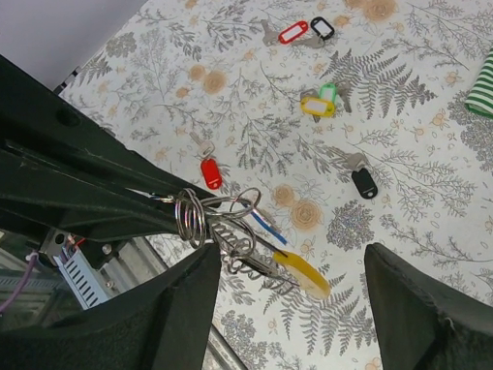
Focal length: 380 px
(1) Going to the green-tagged key at 328,90 and then back again, does the gripper move rightward first, in the camera's view?
Solution: Yes
(2) Would the black-tagged key at 361,177 survive a crop that discards the left half of the image?
Solution: Yes
